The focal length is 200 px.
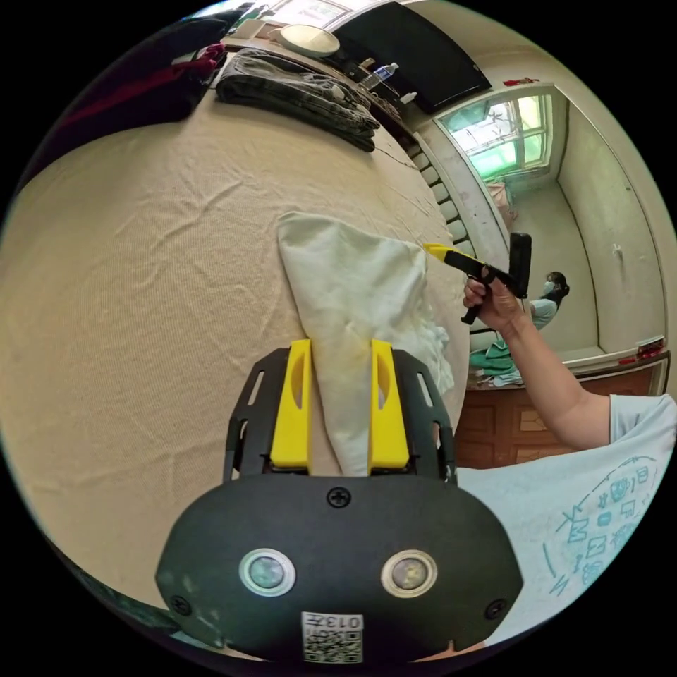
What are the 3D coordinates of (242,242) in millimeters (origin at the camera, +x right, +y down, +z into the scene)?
(-90, -94, 156)

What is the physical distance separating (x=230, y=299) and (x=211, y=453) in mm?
123

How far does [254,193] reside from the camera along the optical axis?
166 mm

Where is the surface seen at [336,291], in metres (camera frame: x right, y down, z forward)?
(-0.005, -0.055, 0.204)

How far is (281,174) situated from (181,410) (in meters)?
0.28

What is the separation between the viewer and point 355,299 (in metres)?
0.23

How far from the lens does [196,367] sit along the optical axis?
12.3 cm

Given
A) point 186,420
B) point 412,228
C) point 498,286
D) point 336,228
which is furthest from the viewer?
point 412,228

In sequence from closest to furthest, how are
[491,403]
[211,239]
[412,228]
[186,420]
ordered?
[186,420], [211,239], [412,228], [491,403]

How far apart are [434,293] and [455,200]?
0.96m

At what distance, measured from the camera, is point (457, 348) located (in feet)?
1.60

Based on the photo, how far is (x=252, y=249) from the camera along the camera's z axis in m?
0.16

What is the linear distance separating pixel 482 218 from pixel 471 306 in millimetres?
1025

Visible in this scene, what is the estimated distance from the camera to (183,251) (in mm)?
120

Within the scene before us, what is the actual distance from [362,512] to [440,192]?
141.4 centimetres

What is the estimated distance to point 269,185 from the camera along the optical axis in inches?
6.98

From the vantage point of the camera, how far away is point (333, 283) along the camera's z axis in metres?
0.20

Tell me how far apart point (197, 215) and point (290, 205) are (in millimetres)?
109

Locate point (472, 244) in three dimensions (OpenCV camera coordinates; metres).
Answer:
(0.752, -0.566, 0.897)

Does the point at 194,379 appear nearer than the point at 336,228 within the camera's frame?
Yes

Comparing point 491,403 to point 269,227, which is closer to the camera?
point 269,227

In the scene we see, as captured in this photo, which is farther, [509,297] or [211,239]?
[509,297]

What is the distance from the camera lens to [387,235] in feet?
1.05
